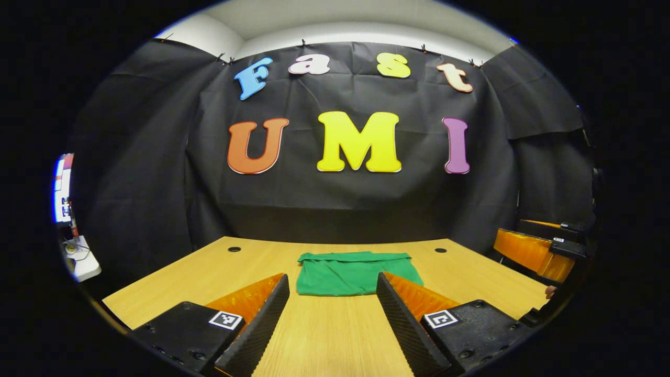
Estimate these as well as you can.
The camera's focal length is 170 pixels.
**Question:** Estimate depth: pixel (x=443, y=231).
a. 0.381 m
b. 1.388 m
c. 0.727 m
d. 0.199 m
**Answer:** c

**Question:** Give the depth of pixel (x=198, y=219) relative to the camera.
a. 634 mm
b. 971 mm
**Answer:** a

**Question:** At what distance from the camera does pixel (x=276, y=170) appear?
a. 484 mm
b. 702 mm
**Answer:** b

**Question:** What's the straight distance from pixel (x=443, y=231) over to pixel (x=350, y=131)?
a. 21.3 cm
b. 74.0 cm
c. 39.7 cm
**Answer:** b

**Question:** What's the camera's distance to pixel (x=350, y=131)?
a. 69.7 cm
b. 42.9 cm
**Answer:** a

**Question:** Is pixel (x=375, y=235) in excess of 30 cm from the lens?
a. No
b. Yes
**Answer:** b

